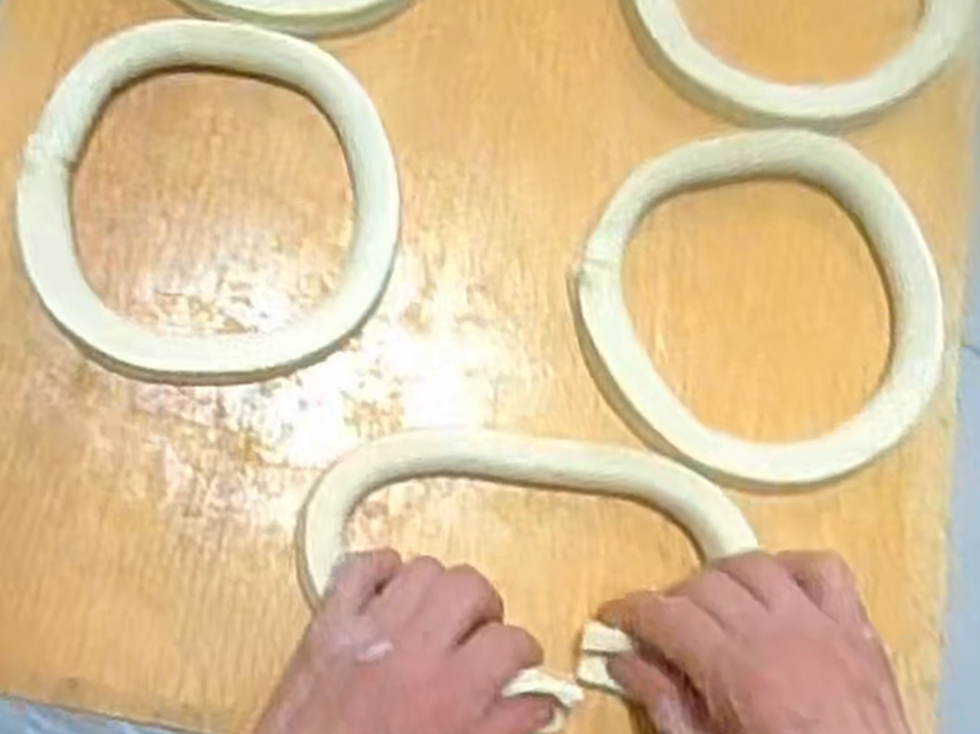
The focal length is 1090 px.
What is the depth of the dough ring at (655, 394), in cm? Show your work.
Opposite edges: (576, 309), (944, 309)
Physical size: about 15.7 cm
Size in the image = 944 - 576 = 368 px
Distance from the camera = focal length * physical size / size in the image = 1090 * 15.7 / 368 = 46.5 cm
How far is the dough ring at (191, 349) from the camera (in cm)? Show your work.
Opposite edges: (15, 201), (400, 201)
Physical size: about 16.4 cm
Size in the image = 400 - 15 = 385 px
Distance from the camera = focal length * physical size / size in the image = 1090 * 16.4 / 385 = 46.4 cm
